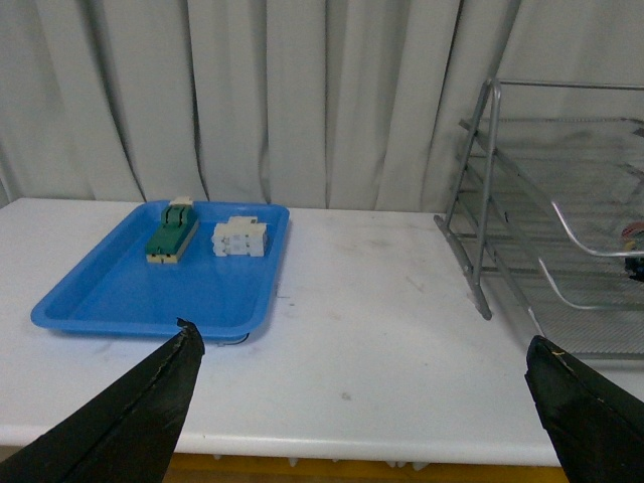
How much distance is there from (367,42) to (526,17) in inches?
8.74

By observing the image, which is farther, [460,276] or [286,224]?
[286,224]

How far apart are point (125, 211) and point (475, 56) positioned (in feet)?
2.10

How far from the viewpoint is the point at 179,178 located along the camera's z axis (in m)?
0.72

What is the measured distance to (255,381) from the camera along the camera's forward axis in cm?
41.3

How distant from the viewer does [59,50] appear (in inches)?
23.54

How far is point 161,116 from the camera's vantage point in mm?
658

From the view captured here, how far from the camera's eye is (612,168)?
0.67m

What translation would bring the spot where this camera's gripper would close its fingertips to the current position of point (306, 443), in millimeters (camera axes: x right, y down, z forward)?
(-23, 154, 257)

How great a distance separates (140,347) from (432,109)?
53.9 cm

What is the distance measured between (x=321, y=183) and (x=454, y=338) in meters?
0.37

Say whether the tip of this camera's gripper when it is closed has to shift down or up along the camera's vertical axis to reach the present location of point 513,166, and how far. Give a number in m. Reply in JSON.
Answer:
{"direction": "up", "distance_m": 0.111}

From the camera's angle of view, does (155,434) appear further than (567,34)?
No

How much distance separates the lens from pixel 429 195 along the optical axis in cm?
73.5

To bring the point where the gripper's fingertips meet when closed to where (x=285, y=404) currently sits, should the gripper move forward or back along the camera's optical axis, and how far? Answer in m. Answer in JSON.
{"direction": "forward", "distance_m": 0.290}

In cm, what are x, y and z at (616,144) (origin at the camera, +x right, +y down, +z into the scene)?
(48.6, -17.0, 65.7)

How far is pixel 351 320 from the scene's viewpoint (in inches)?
19.60

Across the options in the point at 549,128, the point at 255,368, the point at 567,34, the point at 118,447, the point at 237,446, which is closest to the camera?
the point at 118,447

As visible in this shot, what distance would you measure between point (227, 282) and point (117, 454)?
49.9 cm

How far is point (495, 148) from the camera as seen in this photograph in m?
0.48

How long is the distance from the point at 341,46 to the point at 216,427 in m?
0.53

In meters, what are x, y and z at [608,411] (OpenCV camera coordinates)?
(0.053, 0.030, 0.074)

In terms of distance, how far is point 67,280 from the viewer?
0.50m

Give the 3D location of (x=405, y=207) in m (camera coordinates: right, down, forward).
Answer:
(0.154, -0.074, 0.747)

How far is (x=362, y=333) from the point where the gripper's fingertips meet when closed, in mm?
387

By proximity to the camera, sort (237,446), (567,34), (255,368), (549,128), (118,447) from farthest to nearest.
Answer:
(549,128), (567,34), (255,368), (237,446), (118,447)

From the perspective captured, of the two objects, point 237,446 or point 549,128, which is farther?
point 549,128
